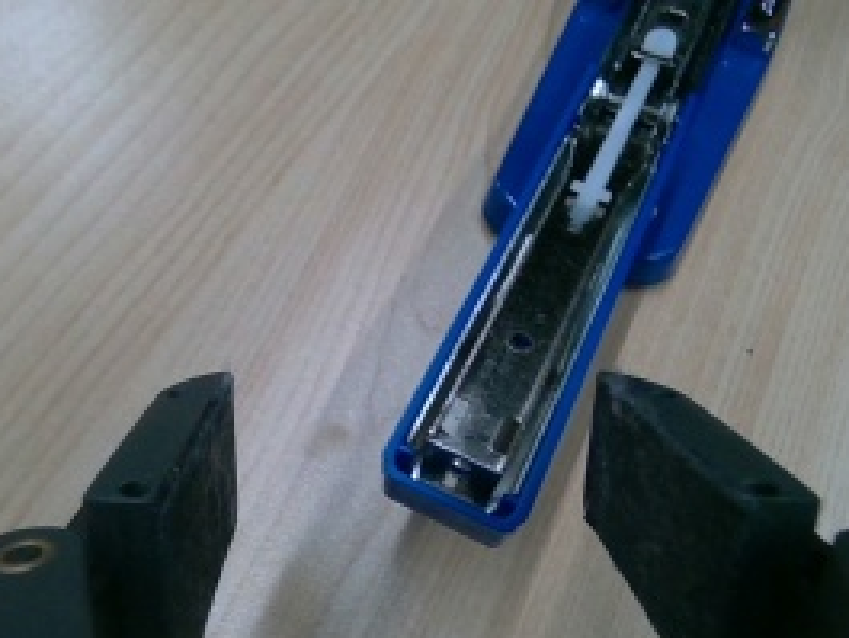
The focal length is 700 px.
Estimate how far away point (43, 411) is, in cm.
16.0
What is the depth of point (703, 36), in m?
0.177
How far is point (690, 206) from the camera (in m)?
0.170
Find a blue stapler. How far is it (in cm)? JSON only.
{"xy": [610, 168], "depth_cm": 14.6}
